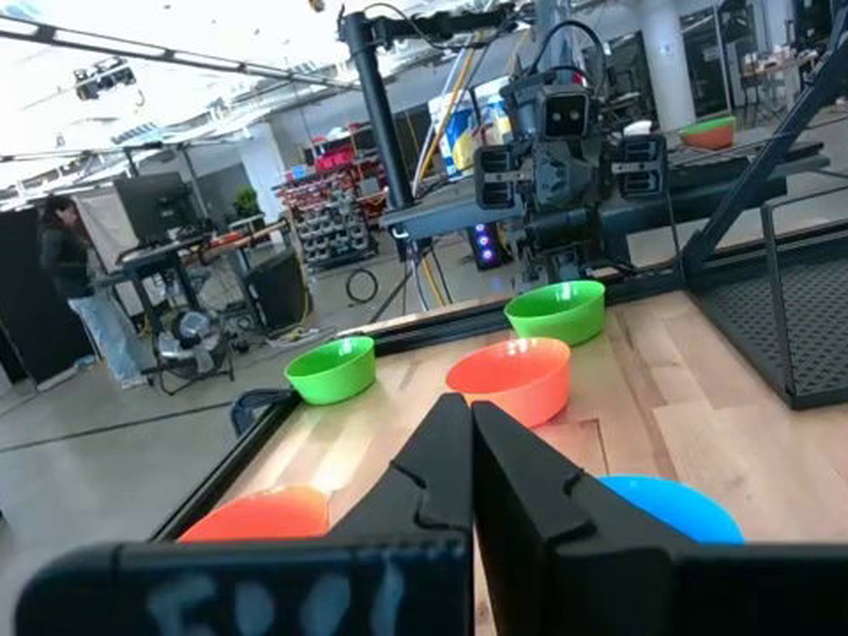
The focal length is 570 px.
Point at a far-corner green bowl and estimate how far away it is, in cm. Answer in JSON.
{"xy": [345, 378], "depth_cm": 51.5}
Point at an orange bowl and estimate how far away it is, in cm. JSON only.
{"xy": [283, 513], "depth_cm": 36.0}
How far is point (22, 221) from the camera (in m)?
3.836
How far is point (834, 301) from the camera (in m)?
0.397
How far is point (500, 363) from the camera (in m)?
0.471
